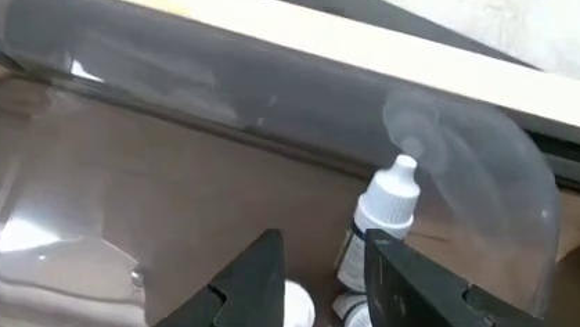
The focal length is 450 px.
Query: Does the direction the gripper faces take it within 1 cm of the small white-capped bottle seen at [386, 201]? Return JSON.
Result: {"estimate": false}
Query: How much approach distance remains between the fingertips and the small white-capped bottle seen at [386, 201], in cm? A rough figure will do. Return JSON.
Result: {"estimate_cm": 3}
